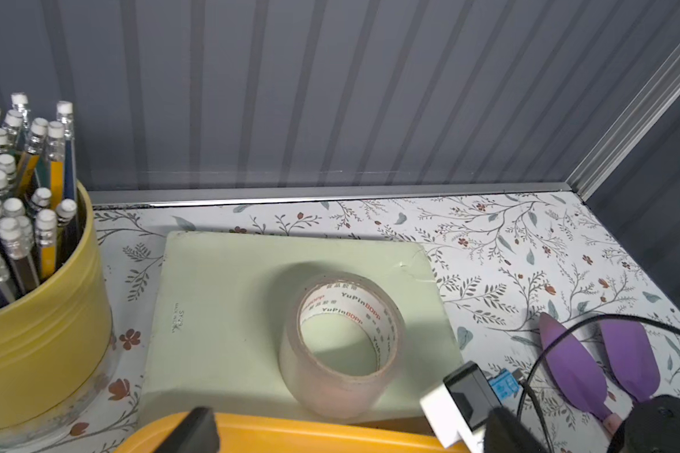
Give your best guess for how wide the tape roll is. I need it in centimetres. roughly 8.7 cm
